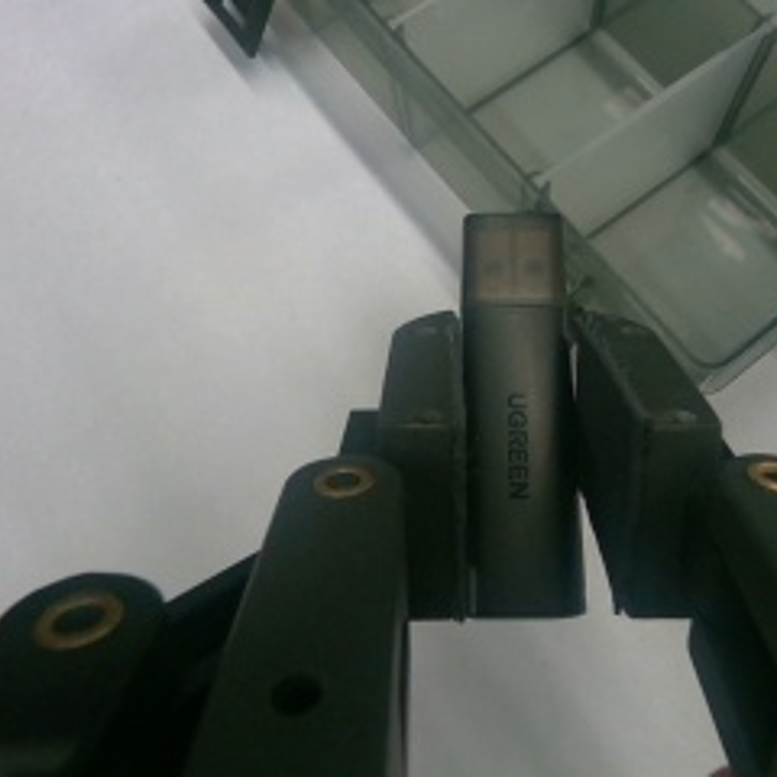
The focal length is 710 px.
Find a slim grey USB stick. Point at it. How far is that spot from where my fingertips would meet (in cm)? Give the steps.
Where the fingertips would meet: pixel (523, 442), depth: about 11.2 cm
Slim grey USB stick: pixel (522, 506), depth: about 9.4 cm
Ahead = object depth - fingertip depth = 9.4 - 11.2 = -1.8 cm
Right of the fingertips: about -0.2 cm
Down from the fingertips: about 0.7 cm
Straight-line distance = sqrt(ahead^2 + right^2 + down^2) = sqrt((-1.8)^2 + (-0.2)^2 + 0.7^2) = 1.9 cm
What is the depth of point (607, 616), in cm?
15.1
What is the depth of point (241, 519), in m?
0.16
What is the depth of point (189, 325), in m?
0.17
